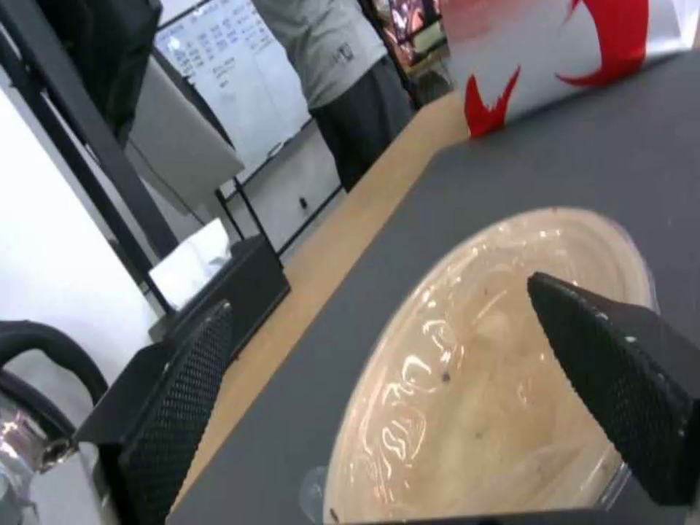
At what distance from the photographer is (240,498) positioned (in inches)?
12.92

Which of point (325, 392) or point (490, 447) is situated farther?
point (325, 392)

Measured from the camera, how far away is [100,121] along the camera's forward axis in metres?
0.66

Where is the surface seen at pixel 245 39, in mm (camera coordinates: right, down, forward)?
(-755, -1221, 2532)

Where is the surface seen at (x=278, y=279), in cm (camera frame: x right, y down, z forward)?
(-12.6, 1.8, 62.1)

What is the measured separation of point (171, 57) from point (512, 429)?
2.65 metres

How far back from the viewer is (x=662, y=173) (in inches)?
11.65

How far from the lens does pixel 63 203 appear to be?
526 millimetres

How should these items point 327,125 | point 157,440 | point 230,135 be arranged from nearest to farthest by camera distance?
point 157,440
point 327,125
point 230,135

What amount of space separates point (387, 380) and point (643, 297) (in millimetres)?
134

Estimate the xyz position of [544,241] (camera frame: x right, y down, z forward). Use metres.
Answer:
(0.124, -0.012, 0.225)

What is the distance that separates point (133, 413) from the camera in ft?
0.24

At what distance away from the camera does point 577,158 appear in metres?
0.39

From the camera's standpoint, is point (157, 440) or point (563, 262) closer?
point (157, 440)

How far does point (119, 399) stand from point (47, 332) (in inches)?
20.39

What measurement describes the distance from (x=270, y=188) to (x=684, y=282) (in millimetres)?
2900

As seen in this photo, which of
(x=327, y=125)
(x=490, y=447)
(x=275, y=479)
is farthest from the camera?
(x=327, y=125)

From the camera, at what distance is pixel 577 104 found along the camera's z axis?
472 millimetres

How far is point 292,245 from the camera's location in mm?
3083

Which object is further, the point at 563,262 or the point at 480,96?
the point at 480,96

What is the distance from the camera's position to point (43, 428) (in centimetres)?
43.6

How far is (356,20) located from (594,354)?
1294mm

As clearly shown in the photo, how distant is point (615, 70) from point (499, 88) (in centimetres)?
14.4
